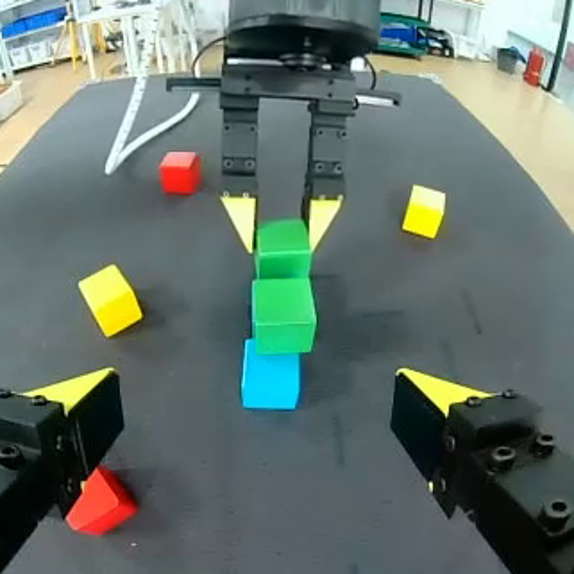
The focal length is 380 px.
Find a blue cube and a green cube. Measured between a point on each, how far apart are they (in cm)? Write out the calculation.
Blue cube: at (269, 388), depth ≈ 18.7 cm
Green cube: at (281, 301), depth ≈ 18.6 cm
Difference in the image plane ≈ 4.7 cm
Depth difference = 18.7 − 18.6 = 0.1 cm
Straight-line distance = √(difference in the image plane² + depth difference²) = √(4.7² + 0.1²) = 4.7 cm
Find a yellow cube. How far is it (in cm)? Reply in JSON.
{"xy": [106, 290], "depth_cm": 22.6}
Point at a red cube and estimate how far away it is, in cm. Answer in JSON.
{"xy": [181, 165], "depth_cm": 33.8}
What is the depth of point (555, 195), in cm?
170.8
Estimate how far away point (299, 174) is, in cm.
37.8
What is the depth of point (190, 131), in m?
0.45
